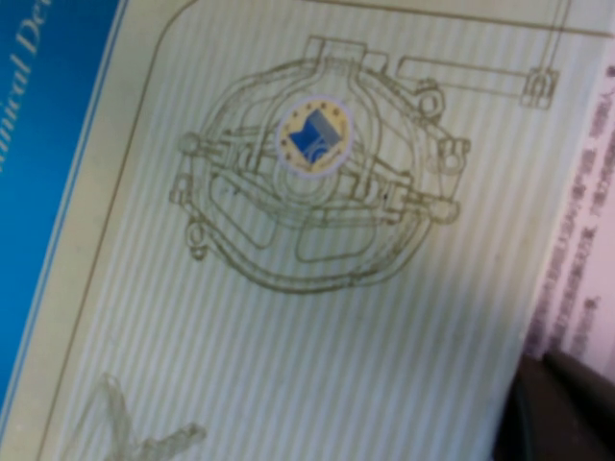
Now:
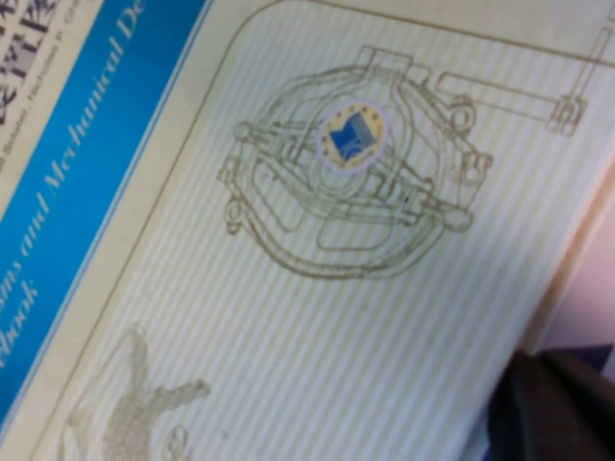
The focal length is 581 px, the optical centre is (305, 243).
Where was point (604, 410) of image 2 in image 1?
on the gripper
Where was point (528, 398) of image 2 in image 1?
on the gripper
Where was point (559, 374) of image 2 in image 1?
on the gripper
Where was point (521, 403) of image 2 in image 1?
on the gripper
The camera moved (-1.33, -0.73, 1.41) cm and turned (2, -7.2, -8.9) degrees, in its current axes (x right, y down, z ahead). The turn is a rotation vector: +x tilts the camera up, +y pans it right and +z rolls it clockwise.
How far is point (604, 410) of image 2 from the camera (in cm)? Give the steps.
Same point in image 1: it moves with the camera, so can't triangulate
Depth ~ 9.2 cm
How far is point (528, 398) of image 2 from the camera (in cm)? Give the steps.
Same point in image 1: it moves with the camera, so can't triangulate
Depth ~ 9.7 cm
